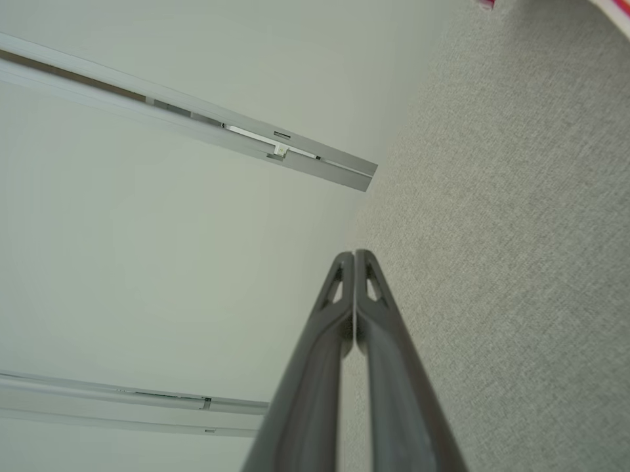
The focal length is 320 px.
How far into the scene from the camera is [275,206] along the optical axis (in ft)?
2.60

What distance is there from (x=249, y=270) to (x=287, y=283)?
112 millimetres

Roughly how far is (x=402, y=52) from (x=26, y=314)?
1.19 meters

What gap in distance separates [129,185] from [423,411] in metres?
0.83

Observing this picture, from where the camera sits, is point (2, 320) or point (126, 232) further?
point (2, 320)

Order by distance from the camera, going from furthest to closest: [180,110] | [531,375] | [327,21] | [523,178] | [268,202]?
[268,202], [180,110], [327,21], [523,178], [531,375]

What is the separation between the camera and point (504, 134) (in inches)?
7.68

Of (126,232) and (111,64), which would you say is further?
(126,232)

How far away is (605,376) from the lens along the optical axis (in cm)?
11.6

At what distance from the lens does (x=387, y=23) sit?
57.6 centimetres

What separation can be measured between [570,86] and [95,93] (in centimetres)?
75.0

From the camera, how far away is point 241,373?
1.17 m

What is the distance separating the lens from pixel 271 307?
986 millimetres

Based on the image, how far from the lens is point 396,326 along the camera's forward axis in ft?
0.24

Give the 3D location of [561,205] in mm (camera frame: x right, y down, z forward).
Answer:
(121, -15, 148)

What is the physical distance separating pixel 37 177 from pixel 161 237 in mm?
279

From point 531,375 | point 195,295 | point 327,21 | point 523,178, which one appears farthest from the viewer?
point 195,295

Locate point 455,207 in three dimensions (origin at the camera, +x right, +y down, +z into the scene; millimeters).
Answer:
(101, -21, 225)

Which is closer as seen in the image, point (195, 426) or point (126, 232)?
point (126, 232)

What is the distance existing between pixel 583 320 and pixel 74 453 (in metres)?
1.35

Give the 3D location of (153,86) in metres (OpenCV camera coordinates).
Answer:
(-0.308, -0.287, 0.636)

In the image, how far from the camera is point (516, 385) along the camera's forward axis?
15.0 centimetres

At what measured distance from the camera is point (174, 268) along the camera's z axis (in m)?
0.89
